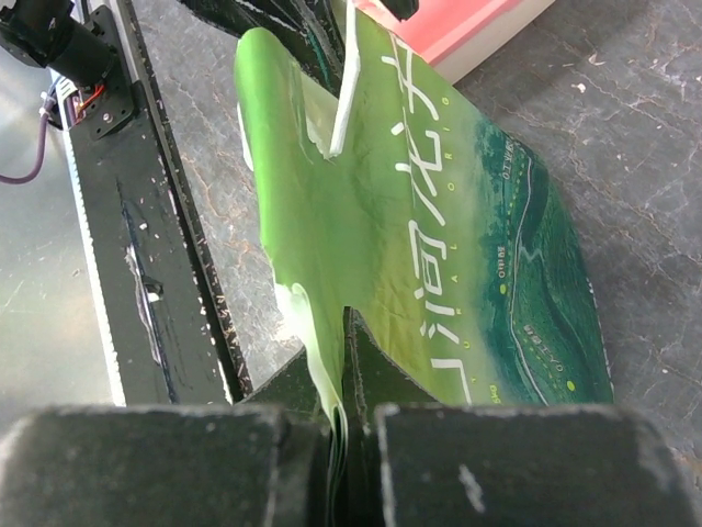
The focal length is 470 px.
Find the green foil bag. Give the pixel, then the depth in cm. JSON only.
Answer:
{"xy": [432, 253], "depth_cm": 18.7}

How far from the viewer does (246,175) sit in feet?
1.543

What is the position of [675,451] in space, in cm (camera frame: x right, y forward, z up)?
(20.0, 29.0, -11.6)

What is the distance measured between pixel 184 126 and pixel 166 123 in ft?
0.114

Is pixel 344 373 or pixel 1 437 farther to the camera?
pixel 1 437

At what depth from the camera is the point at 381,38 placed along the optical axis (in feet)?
0.637

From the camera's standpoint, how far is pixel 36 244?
0.564 m

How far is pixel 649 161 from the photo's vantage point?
33.4 centimetres

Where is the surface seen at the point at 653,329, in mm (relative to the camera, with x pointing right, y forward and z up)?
(199, 309, -44)

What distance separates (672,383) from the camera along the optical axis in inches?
11.76

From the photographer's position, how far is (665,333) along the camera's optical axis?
30.7 cm

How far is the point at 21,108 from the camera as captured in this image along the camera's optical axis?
0.648 metres

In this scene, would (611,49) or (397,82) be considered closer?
(397,82)

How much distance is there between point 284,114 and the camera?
0.123 meters

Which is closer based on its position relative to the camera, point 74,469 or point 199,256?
point 74,469

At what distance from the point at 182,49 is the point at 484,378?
1.746 feet

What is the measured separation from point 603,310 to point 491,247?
15.9 centimetres

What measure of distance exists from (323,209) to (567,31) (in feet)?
1.116
